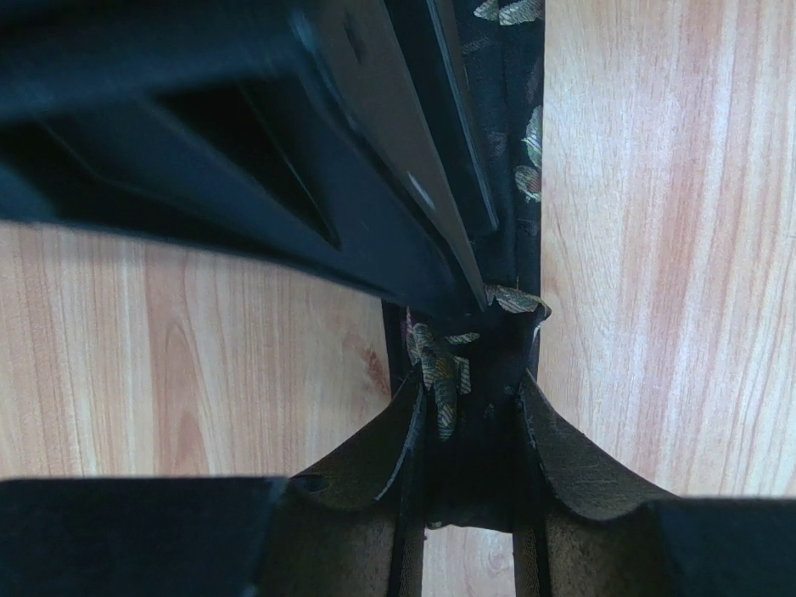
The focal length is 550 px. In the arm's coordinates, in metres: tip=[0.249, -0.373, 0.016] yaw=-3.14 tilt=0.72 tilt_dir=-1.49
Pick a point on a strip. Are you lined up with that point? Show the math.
Strip: pixel (514, 114)
Where the gripper would land if lowered straight down: (474, 380)
Error right in the image ≈ 0.009 m
Error up in the image ≈ 0.070 m
Image right, in the arm's axes = (cos(yaw), sin(yaw)) = (cos(-3.14), sin(-3.14)) = (-1.000, -0.002)
Image up, in the arm's axes = (-sin(yaw), cos(yaw)) = (0.002, -1.000)
Move = error right × image right + error up × image up = 0.009 × (-1.000, -0.002) + 0.070 × (0.002, -1.000) = (-0.009, -0.070) m
Target = tip + move = (0.249, -0.373) + (-0.009, -0.070) = (0.240, -0.443) m
Distance to move = √((-0.009)² + (-0.070)²) = 0.071 m
Lined up (within 0.02 m)? 0.071 ≥ 0.02, so no
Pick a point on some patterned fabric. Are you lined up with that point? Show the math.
Patterned fabric: pixel (442, 375)
Where the gripper would land if lowered straight down: (474, 380)
Error right in the image ≈ -0.007 m
Error up in the image ≈ 0.005 m
Image right, in the arm's axes = (cos(yaw), sin(yaw)) = (cos(-3.14), sin(-3.14)) = (-1.000, -0.002)
Image up, in the arm's axes = (-sin(yaw), cos(yaw)) = (0.002, -1.000)
Move = error right × image right + error up × image up = -0.007 × (-1.000, -0.002) + 0.005 × (0.002, -1.000) = (0.007, -0.005) m
Target = tip + move = (0.249, -0.373) + (0.007, -0.005) = (0.256, -0.378) m
Distance to move = √(0.007² + (-0.005)²) = 0.009 m
Lined up (within 0.02 m)? 0.009 < 0.02, so yes
